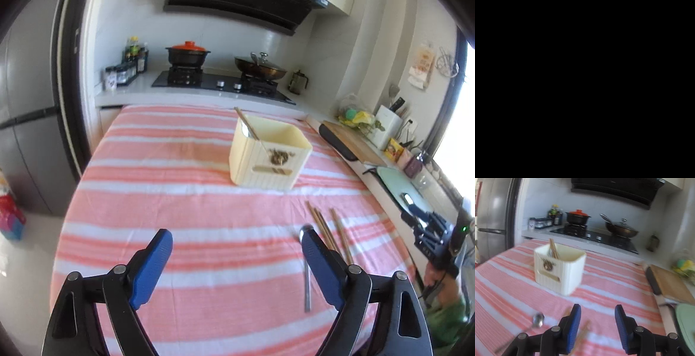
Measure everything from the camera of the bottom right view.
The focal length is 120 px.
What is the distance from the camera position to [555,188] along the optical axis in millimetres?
1085

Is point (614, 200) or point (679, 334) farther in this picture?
point (614, 200)

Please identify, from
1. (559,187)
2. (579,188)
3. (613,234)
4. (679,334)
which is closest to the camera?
(679,334)

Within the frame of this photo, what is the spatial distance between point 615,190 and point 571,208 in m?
0.555

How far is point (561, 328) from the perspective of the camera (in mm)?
77

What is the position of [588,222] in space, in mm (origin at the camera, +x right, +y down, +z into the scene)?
(27, -525, 1275)

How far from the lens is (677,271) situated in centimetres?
62.6

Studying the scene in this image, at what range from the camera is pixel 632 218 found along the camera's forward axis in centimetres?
112.4

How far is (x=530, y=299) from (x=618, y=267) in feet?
1.645

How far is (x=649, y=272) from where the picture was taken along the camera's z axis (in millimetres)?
575

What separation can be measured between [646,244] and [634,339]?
1340 mm

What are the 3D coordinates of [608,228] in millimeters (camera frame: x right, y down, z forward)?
(195, -342, 951)

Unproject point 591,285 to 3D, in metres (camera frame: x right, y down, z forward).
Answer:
(0.026, 0.073, 0.448)

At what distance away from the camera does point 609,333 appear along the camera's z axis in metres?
0.267

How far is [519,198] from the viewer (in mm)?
694

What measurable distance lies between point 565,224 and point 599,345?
1.018m

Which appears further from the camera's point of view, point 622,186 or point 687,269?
point 622,186

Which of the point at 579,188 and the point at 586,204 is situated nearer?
the point at 579,188

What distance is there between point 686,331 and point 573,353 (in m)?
0.318

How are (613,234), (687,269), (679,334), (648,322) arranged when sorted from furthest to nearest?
(613,234), (687,269), (648,322), (679,334)

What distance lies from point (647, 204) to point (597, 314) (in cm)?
117.4

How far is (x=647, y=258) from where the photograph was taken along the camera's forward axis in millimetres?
781

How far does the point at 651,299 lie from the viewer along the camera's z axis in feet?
1.408
